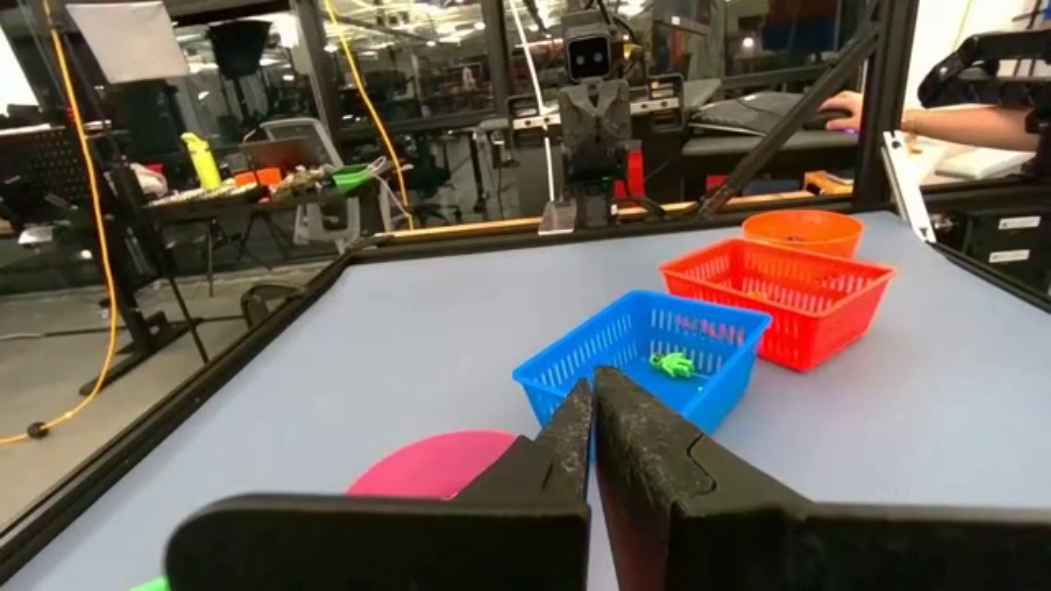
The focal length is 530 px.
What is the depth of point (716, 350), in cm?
39.1
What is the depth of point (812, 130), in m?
0.96
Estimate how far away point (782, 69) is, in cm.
305.9
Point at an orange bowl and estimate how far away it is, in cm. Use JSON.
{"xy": [797, 229], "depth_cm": 61.1}
